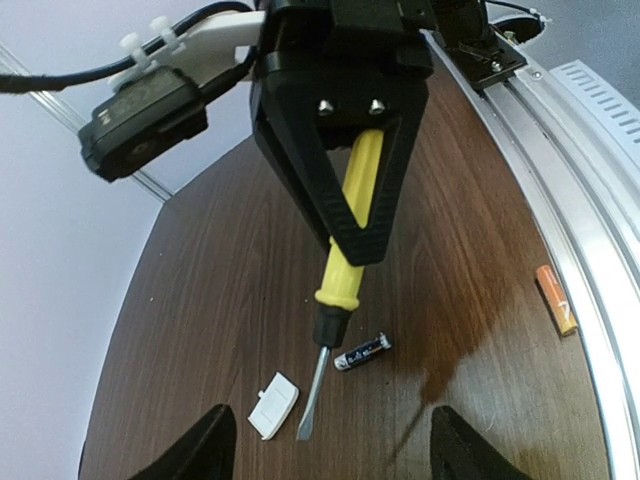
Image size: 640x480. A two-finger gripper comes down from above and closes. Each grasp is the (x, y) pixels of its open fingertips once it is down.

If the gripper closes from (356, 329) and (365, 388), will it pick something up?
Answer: Yes

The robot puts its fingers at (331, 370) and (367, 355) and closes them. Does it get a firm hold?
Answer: No

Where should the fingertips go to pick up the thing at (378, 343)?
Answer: [[360, 335], [371, 374]]

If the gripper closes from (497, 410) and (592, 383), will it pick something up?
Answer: No

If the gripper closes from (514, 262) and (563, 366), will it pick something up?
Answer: No

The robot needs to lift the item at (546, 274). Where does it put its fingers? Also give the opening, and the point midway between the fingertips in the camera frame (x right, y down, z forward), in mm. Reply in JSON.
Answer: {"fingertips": [[532, 311], [580, 289]], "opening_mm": 33, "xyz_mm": [132, 30, 163]}

